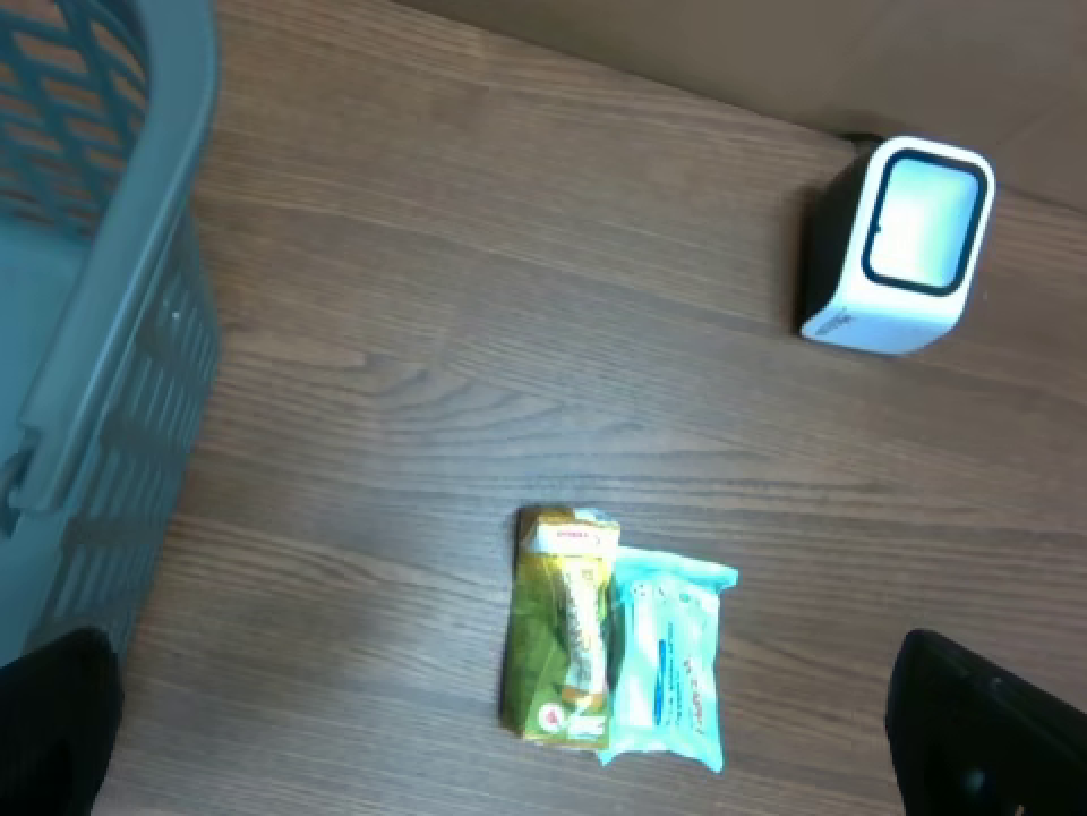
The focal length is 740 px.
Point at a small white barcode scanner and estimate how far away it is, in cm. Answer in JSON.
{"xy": [900, 218], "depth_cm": 46.2}
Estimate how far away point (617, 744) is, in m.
0.430
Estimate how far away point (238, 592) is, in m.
0.437
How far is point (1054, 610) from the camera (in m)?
0.515
